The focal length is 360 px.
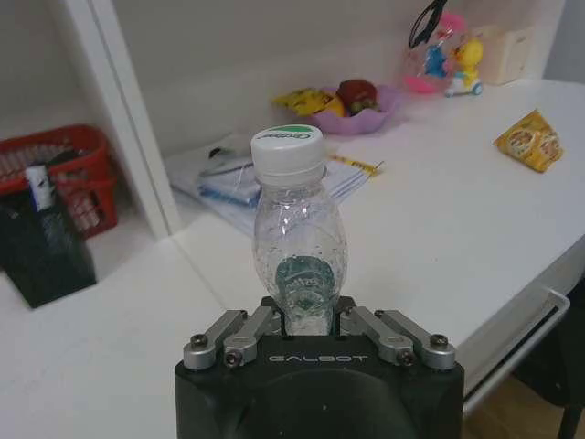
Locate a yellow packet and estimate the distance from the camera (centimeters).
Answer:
(527,137), 54.5 centimeters

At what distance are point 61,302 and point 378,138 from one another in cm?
57.8

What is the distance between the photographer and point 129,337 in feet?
1.137

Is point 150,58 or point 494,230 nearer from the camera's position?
point 494,230

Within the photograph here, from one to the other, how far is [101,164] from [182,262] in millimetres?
166

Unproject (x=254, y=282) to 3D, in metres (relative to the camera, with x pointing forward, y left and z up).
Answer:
(0.397, 0.037, -0.066)

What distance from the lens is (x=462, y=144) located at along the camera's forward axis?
25.21 inches

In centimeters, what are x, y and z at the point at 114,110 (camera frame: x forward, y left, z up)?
(38.0, 18.5, 12.1)

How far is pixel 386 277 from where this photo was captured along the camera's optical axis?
387mm

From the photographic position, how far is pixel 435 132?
0.692 meters

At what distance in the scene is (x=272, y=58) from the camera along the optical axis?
71.4 centimetres

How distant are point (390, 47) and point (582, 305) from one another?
68.8 centimetres

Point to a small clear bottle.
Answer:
(299, 240)

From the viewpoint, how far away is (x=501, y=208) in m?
0.471

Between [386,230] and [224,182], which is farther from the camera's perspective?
[224,182]

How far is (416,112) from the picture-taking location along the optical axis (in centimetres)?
78.9

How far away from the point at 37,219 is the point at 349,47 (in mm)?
719

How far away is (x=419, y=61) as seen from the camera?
34.22 inches

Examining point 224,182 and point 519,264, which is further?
point 224,182
